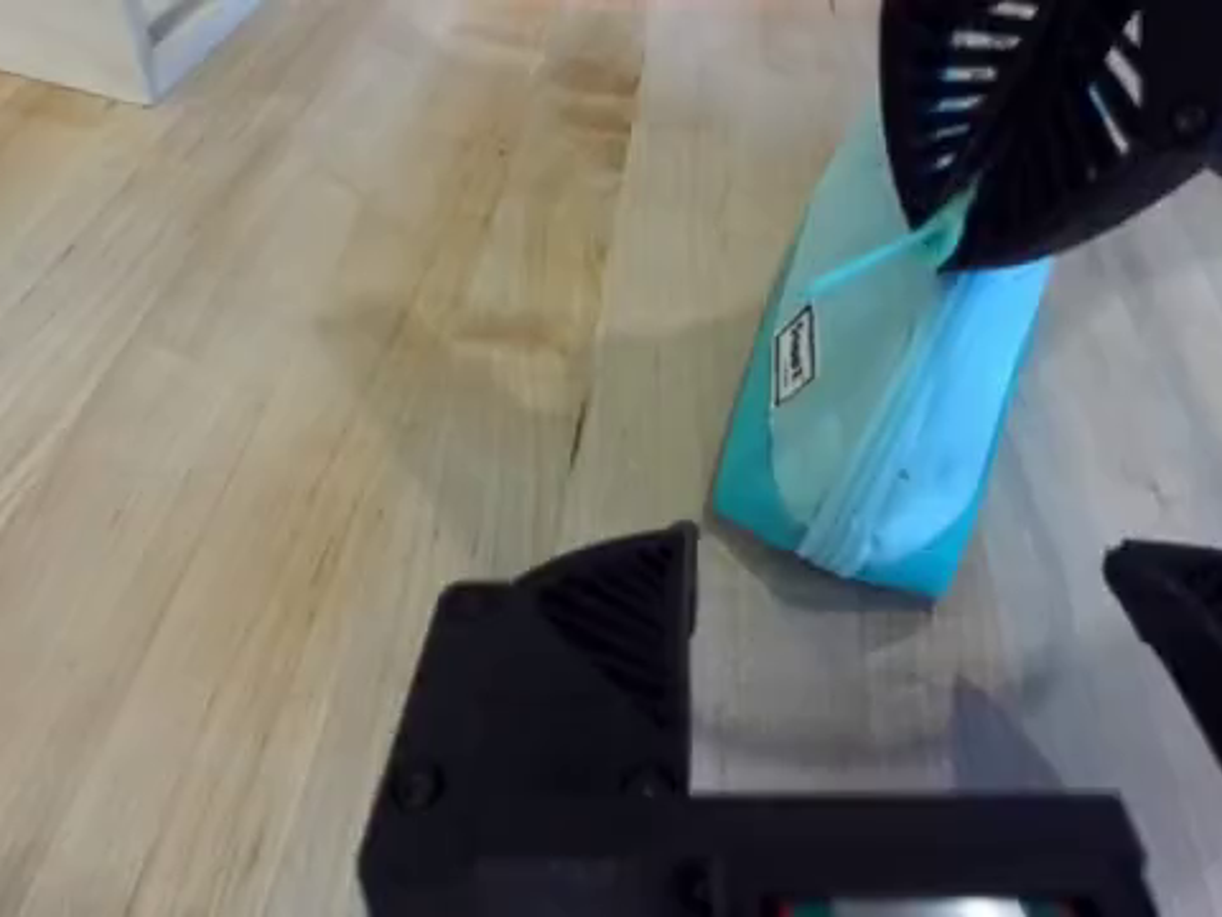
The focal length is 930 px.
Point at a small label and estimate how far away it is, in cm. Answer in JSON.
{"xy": [795, 340], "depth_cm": 27.7}
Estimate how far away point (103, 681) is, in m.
0.217
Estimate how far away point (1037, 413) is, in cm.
35.3
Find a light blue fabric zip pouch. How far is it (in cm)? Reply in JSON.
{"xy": [892, 345], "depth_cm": 23.6}
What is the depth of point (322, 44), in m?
0.410
